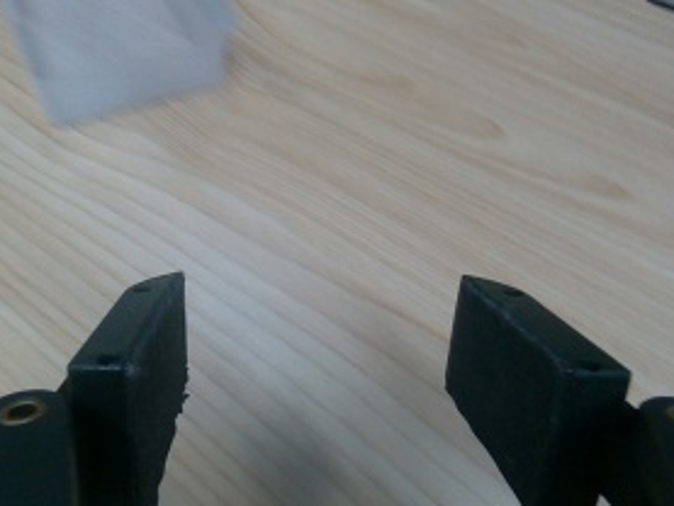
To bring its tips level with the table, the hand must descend 3.8 centimetres.
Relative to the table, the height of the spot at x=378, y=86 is 0.0 centimetres.
